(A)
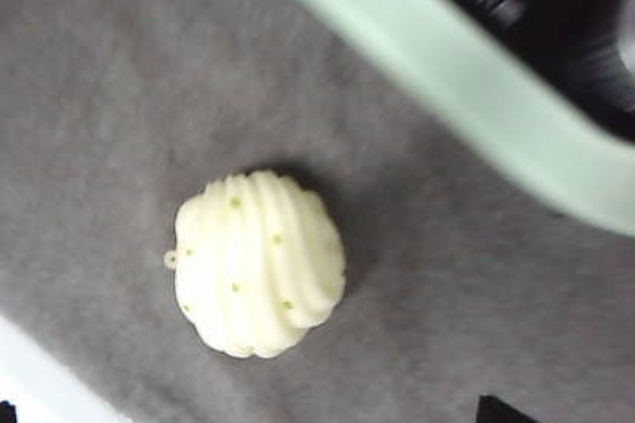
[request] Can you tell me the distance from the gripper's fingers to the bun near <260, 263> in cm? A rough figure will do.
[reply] Estimated at 8 cm.
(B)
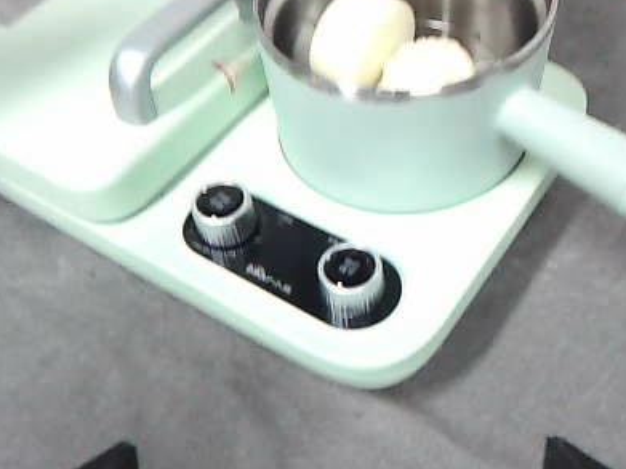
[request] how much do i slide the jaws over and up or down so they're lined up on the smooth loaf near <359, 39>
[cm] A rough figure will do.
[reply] Adjust 1 cm right and 6 cm up.
